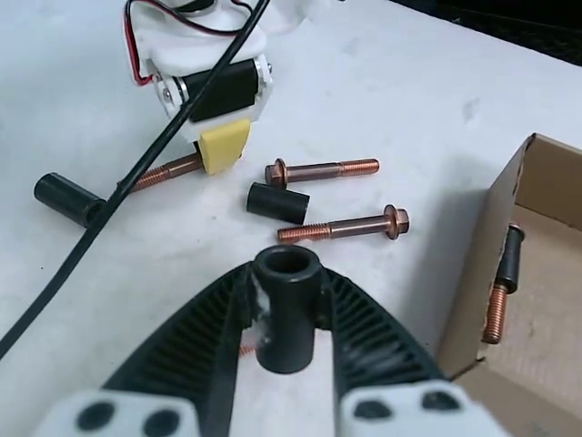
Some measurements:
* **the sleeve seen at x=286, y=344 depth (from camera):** 13 centimeters
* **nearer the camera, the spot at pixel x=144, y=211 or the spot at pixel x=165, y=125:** the spot at pixel x=144, y=211
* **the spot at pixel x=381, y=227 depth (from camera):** 23 centimeters
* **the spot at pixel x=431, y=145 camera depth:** 29 centimeters
